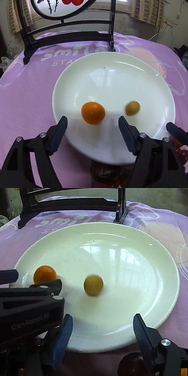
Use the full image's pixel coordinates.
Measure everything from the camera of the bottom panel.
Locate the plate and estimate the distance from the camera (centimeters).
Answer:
(145, 287), 18.3 centimeters

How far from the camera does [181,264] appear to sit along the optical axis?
0.676 ft

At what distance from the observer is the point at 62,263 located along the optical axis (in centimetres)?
23.1

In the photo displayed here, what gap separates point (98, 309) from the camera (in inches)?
6.63

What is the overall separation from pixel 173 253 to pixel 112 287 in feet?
0.49

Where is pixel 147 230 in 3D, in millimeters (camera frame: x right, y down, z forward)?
(128, -126, 286)

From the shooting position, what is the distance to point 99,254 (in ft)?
0.78

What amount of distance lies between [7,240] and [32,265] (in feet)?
0.69

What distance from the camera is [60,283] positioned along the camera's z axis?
152mm

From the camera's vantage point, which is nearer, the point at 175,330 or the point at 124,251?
the point at 175,330

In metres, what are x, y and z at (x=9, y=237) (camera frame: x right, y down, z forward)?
(-0.269, -0.141, 0.343)

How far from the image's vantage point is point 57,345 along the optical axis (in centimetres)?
7.6

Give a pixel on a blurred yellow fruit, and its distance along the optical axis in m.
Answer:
(93, 285), 0.171 m

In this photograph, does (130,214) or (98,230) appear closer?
(98,230)

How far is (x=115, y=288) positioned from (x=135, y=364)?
111 mm

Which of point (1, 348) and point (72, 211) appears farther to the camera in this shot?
point (72, 211)

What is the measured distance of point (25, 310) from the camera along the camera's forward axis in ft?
0.21

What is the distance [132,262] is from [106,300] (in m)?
0.09

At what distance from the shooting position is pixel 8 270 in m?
0.15
